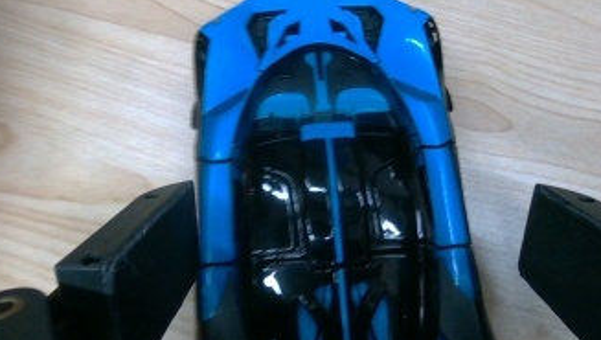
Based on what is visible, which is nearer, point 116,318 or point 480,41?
point 116,318

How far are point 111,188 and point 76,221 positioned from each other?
1.3 centimetres

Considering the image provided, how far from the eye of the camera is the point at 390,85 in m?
0.102

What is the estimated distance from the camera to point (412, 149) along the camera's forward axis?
9.5 centimetres

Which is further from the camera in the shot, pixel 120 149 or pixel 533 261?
pixel 120 149

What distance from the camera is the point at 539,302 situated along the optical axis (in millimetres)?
103

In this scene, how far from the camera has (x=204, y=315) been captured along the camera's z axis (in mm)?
74

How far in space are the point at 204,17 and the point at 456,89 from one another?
89mm

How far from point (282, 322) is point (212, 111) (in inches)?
2.19

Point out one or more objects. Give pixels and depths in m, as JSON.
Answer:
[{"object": "blue toy car", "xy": [335, 204], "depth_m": 0.077}]

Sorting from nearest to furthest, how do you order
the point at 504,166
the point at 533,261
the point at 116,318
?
the point at 116,318 < the point at 533,261 < the point at 504,166

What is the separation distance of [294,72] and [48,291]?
9.0 cm

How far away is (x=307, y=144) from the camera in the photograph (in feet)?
0.288

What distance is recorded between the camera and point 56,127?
0.130 metres

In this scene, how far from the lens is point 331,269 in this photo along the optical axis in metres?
0.073

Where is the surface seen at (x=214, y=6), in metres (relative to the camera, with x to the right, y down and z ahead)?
(-0.030, -0.057, 0.144)

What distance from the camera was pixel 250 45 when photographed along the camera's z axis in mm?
110

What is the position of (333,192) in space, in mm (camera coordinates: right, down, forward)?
(7, 4, 78)
